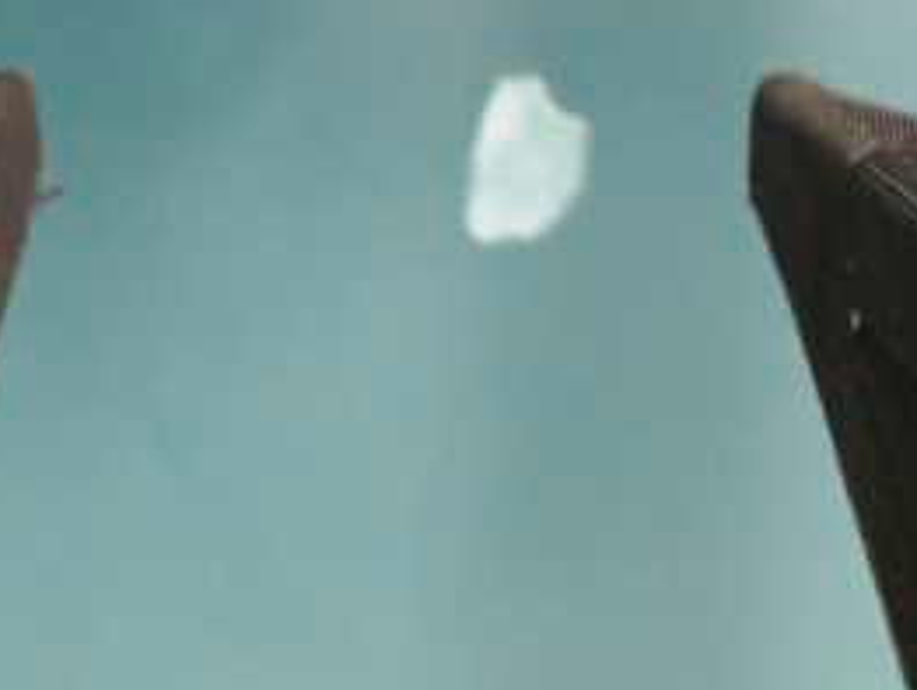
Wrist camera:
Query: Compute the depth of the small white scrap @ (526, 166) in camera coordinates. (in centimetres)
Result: 25 centimetres or so.
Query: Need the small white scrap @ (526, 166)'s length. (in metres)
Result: About 0.02 metres, I think.
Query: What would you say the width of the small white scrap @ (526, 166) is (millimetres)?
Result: 13 millimetres wide.
